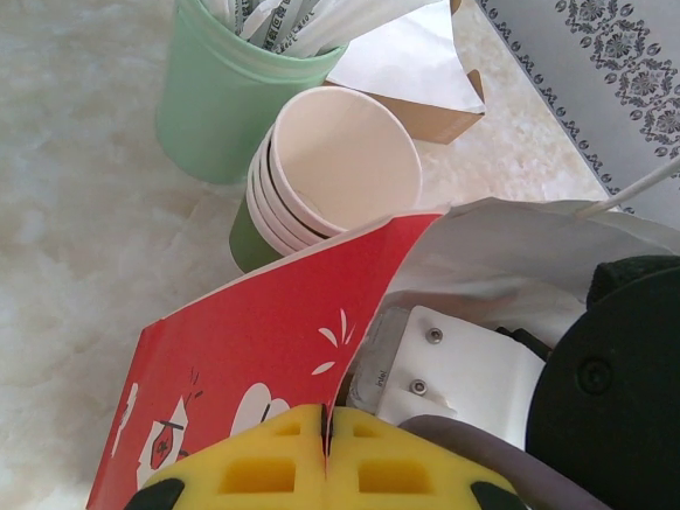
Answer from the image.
distance camera the spot at 540,466 around 77 mm
Kindly provide the distance between the spot at 265,446 and the spot at 344,434. around 14 mm
Where along the depth axis is the spot at 6,269, counting from the camera? around 292 mm
I want to know how far the spot at 526,368 is from the camera. around 156 mm
farther from camera: the spot at 471,182 than the spot at 566,336? yes
